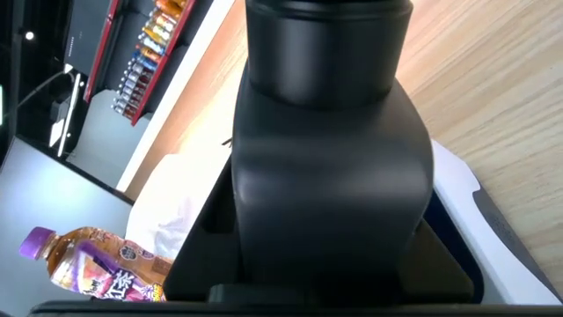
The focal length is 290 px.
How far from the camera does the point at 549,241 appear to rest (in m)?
0.137

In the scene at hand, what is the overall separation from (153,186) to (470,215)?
399 millimetres

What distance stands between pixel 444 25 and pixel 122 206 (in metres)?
0.636

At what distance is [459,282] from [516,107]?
6.37 inches

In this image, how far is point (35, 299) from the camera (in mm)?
707

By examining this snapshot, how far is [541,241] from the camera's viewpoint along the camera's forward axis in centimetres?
13.9

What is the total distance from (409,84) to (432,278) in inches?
9.66

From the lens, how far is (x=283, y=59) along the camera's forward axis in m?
0.057

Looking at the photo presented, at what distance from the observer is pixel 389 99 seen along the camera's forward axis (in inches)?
2.51

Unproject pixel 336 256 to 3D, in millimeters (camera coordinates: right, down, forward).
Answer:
(13, 22, 66)

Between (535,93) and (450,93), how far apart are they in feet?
0.192

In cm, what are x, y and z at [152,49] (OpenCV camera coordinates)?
(-86.4, -73.3, 194.1)

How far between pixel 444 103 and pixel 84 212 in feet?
2.272

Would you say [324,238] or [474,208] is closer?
[324,238]

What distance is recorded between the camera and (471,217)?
0.119 meters

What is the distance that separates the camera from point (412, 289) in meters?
0.069

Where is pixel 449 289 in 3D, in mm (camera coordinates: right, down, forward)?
(40, 31, 69)

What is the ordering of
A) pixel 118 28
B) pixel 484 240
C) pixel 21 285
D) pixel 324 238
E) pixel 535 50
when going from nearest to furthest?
pixel 324 238 < pixel 484 240 < pixel 535 50 < pixel 21 285 < pixel 118 28

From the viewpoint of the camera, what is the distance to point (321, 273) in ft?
0.229

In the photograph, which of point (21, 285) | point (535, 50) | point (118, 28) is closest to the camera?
point (535, 50)

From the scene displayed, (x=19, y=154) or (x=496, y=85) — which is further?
(x=19, y=154)

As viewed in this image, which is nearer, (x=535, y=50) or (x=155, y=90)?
(x=535, y=50)

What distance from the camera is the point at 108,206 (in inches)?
24.14
